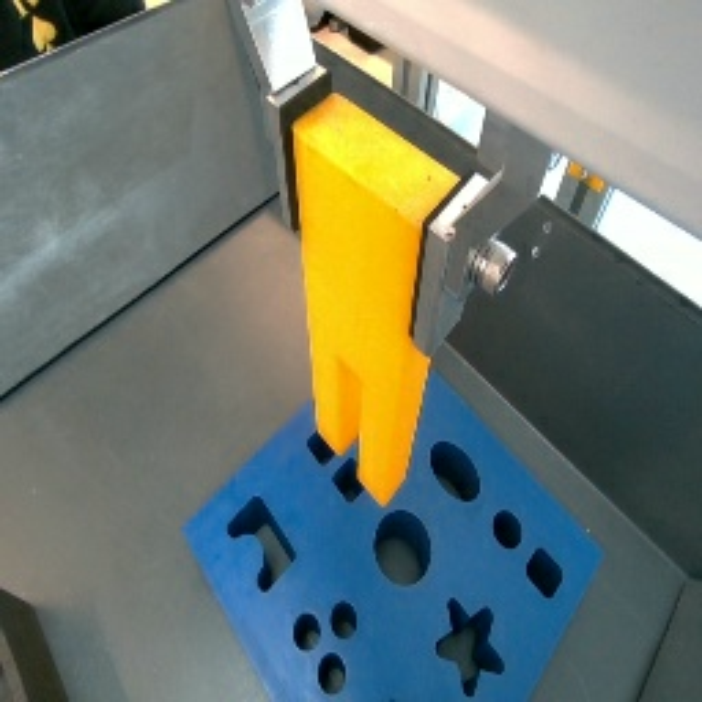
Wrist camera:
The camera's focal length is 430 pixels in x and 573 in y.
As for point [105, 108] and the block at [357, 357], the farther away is point [105, 108].
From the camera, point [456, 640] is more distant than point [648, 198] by 267 mm.
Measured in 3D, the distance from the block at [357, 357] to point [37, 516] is 363 mm.
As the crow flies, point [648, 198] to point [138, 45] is 576 mm.
